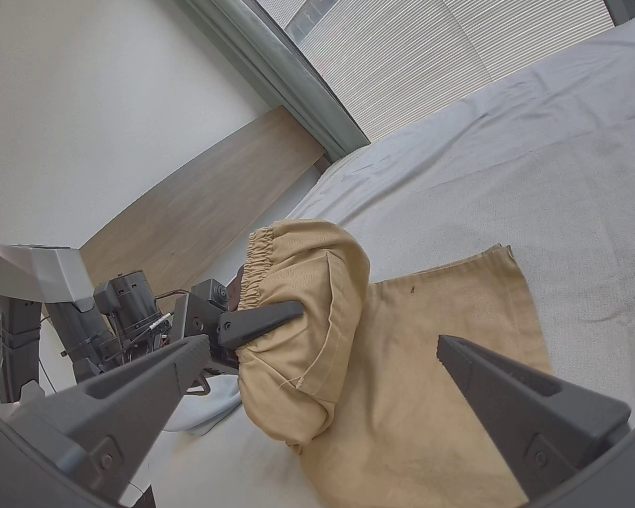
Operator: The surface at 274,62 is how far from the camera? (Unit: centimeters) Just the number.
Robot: 102
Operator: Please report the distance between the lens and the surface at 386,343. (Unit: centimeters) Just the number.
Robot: 29
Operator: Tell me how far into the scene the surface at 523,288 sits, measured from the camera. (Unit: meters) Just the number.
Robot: 0.20
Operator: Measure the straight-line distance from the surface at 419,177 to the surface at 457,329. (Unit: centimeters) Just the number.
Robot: 40
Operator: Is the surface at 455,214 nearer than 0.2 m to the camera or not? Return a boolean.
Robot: False
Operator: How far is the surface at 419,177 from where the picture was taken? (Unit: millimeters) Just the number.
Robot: 530
